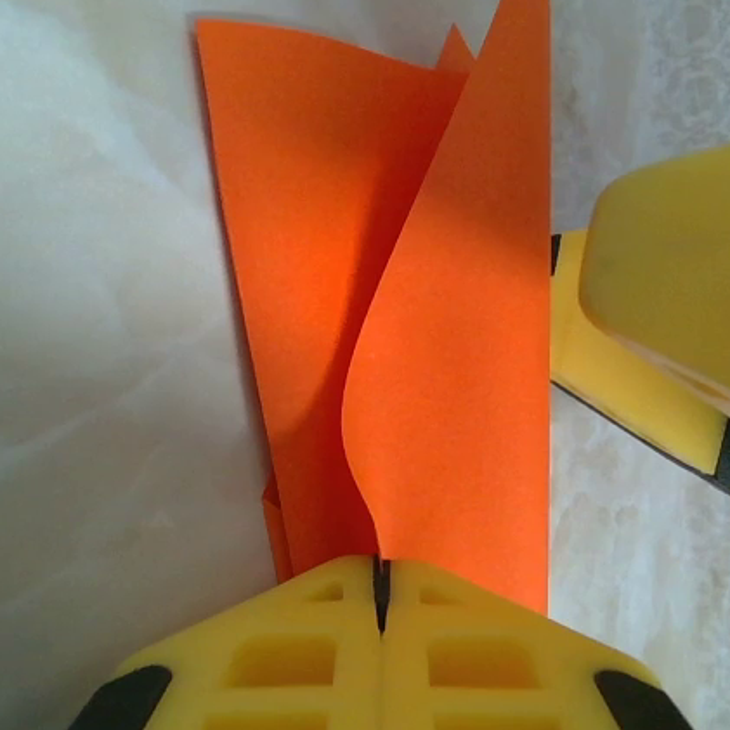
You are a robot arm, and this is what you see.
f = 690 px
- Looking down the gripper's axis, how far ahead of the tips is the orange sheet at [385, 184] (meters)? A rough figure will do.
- ~0.04 m
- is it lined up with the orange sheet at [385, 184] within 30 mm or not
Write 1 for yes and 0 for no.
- 0
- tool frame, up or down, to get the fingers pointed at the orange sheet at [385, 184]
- up
